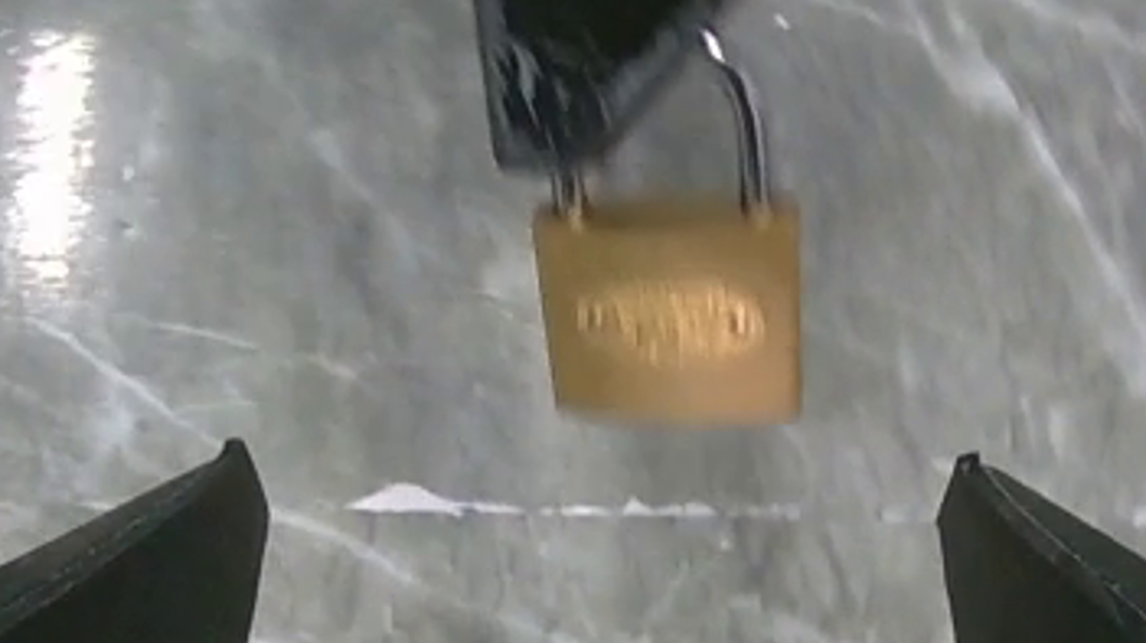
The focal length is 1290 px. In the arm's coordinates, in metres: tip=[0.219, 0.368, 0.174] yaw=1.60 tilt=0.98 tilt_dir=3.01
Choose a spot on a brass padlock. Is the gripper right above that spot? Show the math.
Brass padlock: at (670, 295)
Spot straight below the gripper: (475, 473)
Offset right in the image ≈ 0.015 m
Offset up in the image ≈ 0.027 m
Image right, in the arm's axes = (cos(yaw), sin(yaw)) = (cos(1.60), sin(1.60)) = (-0.029, 1.000)
Image up, in the arm's axes = (-sin(yaw), cos(yaw)) = (-1.000, -0.029)
Move = offset right × image right + offset up × image up = 0.015 × (-0.029, 1.000) + 0.027 × (-1.000, -0.029) = (-0.027, 0.014) m
Goal = tip + move = (0.219, 0.368) + (-0.027, 0.014) = (0.192, 0.382) m
Length of the move = √((-0.027)² + 0.014²) = 0.030 m
Lined up (within 0.02 m)? 0.030 ≥ 0.02, so no
